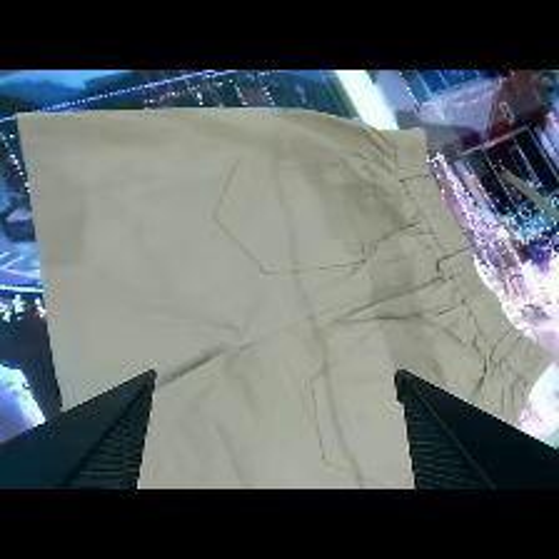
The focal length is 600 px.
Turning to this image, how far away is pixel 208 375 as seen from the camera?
1.466ft

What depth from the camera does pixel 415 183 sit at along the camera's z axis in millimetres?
580

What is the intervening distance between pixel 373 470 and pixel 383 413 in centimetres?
4.8

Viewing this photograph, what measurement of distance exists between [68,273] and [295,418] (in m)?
0.203

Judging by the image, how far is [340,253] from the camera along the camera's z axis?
52.6cm

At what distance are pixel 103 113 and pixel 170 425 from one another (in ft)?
0.853

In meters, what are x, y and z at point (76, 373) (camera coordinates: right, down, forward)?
(-0.130, 0.059, 0.421)

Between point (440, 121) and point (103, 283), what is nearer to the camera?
point (103, 283)

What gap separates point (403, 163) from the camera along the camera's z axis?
1.912ft

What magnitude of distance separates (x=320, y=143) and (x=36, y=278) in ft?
0.923

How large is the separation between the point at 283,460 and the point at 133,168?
10.19 inches

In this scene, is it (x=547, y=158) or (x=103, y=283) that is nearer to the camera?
(x=103, y=283)

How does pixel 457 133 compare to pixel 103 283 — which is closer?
pixel 103 283

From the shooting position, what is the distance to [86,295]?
0.439 meters

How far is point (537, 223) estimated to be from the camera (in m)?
0.610

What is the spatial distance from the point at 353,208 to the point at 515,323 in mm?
192

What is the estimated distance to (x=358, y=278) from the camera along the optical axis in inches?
20.65

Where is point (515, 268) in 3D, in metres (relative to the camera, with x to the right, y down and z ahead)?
(0.250, -0.021, 0.588)

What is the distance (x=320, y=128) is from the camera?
56.2 centimetres

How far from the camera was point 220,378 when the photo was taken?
451 mm

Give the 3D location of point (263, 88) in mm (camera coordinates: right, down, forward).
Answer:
(2, -187, 557)
